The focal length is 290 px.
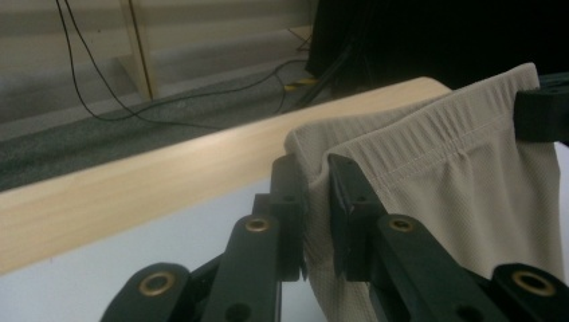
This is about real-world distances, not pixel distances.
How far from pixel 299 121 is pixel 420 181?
0.952 feet

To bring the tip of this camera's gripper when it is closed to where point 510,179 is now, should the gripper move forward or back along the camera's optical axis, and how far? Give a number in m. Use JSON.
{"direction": "forward", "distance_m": 0.025}

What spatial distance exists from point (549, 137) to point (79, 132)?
4.705 ft

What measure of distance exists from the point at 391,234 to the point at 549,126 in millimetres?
113

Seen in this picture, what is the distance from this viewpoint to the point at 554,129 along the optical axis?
0.125 m

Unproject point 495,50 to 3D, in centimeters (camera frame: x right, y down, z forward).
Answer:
(70.3, -37.0, 96.2)

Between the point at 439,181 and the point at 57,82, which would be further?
the point at 57,82

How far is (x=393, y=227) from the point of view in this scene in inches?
2.72

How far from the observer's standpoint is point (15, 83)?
133.0cm

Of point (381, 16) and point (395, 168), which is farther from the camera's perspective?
point (381, 16)

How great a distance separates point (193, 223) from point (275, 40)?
6.504 feet

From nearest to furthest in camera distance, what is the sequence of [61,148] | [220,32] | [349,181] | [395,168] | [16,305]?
[349,181], [395,168], [16,305], [61,148], [220,32]

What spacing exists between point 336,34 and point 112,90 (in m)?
1.111

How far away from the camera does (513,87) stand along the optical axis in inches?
5.50

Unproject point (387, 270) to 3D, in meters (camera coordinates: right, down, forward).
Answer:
(0.023, 0.025, 0.066)

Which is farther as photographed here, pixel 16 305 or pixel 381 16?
pixel 381 16

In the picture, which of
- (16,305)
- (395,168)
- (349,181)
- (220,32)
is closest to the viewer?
(349,181)

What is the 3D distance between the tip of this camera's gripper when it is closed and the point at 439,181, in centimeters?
5.9

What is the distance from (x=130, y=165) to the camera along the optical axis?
0.310 meters

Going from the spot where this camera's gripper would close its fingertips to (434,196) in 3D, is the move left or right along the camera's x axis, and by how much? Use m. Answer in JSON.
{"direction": "right", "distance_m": 0.055}

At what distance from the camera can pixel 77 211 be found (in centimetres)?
26.6

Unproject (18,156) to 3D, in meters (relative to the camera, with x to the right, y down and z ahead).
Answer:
(-0.981, -0.018, 1.063)

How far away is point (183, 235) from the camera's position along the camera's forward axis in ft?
0.792

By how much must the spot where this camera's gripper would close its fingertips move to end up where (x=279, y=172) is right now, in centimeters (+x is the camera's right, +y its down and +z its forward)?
(-1.1, -0.4, -1.6)

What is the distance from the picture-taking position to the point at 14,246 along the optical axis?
0.237 meters

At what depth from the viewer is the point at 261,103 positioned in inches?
59.48

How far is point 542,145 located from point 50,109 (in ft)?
5.277
